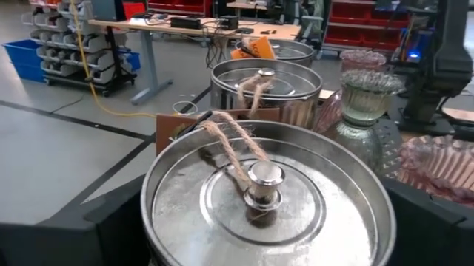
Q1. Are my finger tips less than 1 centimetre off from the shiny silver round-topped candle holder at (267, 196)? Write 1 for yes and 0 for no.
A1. 0

